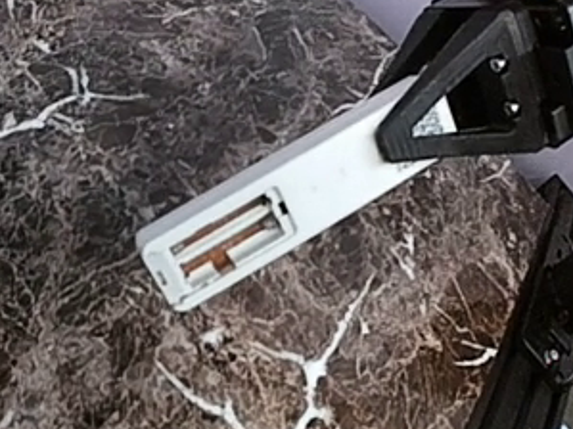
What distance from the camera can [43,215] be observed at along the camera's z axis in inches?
12.93

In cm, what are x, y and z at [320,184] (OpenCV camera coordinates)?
(1.4, -1.2, 27.2)

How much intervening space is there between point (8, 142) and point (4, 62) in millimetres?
66

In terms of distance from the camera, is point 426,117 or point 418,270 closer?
point 426,117

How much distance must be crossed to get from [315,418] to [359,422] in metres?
0.032

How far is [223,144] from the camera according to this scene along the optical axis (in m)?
0.439

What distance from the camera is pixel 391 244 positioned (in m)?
0.484

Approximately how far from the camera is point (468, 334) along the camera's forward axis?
480mm

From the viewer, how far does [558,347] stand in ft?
1.706

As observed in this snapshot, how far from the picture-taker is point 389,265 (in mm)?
468

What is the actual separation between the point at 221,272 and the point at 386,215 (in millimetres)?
255

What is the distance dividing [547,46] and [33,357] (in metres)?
0.271

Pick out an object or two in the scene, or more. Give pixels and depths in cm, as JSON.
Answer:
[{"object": "remote", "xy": [320, 188], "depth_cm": 27.3}]

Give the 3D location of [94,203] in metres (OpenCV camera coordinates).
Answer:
(-0.105, -0.006, 0.352)

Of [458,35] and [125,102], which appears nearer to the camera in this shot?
[458,35]

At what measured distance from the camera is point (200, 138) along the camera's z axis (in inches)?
16.94

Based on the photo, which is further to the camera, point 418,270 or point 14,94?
point 418,270

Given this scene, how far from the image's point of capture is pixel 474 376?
17.97 inches
